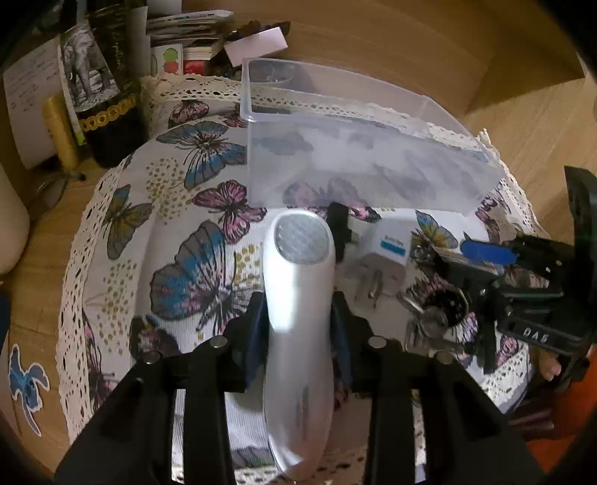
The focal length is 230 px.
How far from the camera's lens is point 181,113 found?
19.8 cm

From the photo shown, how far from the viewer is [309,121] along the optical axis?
10.4 cm

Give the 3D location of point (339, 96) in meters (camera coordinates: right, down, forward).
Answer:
(0.054, -0.190, 0.254)

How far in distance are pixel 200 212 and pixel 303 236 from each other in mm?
79

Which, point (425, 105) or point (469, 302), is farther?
point (425, 105)

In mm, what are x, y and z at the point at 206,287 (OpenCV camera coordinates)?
(-52, 26, 121)

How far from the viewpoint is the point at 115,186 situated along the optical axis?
147 millimetres

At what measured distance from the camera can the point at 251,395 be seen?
0.309ft

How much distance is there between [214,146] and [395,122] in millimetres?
277

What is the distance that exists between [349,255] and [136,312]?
0.456 feet

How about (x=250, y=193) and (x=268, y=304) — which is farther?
(x=250, y=193)

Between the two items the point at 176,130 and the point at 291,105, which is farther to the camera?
the point at 291,105

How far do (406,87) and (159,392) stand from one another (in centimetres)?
49.8

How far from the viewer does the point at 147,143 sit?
6.74 inches

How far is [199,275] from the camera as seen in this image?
4.88 inches

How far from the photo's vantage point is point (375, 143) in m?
0.12

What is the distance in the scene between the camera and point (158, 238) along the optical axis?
0.13 metres

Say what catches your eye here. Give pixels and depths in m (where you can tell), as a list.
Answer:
- long white flashlight (298,298): 0.099 m
- white plug adapter (388,257): 0.117 m
- butterfly-print cloth (179,231): 0.135 m
- dark bottle (104,93)
- clear plastic bin (355,149)
